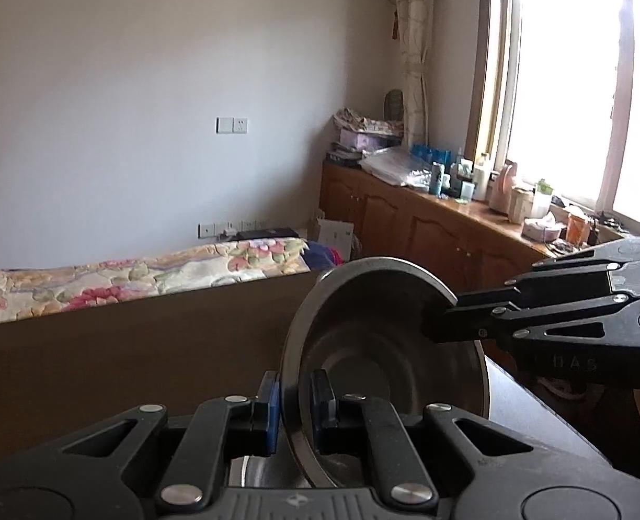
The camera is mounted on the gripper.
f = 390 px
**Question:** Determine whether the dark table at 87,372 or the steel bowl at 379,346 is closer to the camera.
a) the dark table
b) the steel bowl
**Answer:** b

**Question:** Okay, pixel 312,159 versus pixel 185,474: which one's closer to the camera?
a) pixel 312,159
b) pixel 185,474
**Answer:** b

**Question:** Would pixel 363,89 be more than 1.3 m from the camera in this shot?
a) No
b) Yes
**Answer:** b

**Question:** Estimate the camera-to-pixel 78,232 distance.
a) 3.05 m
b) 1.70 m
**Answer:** b

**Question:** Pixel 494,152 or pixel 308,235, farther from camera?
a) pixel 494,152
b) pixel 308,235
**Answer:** b

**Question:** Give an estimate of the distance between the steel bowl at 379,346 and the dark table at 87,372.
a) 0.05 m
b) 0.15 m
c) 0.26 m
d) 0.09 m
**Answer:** c

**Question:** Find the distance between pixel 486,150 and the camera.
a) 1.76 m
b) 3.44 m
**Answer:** a

